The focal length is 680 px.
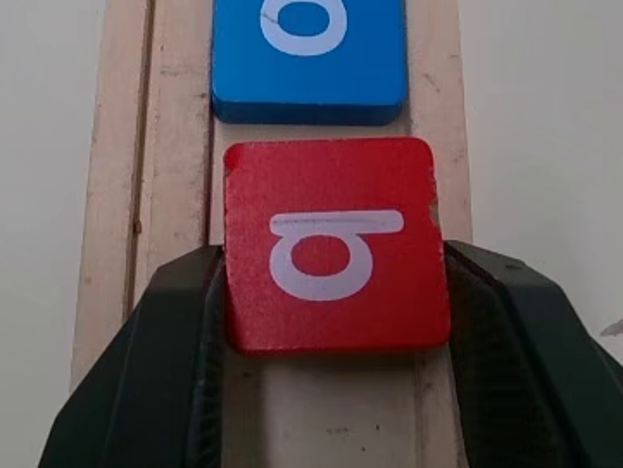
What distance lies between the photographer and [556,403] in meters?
0.067

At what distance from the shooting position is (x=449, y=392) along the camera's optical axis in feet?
0.339

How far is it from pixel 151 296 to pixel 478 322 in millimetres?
40

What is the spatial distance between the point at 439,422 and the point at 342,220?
3.4 cm

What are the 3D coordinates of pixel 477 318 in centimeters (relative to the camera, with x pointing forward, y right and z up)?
(8.7, 2.0, -1.0)

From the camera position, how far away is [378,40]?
0.108m

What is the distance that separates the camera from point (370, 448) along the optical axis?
0.101m

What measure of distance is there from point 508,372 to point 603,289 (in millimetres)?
54

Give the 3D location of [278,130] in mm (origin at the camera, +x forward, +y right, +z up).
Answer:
(111, -5, 17)

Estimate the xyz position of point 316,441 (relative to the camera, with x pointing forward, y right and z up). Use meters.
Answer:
(0.101, 0.001, -0.030)

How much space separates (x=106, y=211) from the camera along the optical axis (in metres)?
0.106

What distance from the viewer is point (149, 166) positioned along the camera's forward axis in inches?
4.28

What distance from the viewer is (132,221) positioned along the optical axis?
106mm

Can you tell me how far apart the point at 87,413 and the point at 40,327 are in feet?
0.175

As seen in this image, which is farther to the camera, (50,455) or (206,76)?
(206,76)

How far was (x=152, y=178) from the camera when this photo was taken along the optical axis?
108 millimetres

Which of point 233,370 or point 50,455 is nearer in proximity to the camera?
point 50,455

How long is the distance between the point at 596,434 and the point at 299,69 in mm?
66

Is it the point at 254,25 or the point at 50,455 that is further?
the point at 254,25

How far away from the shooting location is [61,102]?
4.89 inches
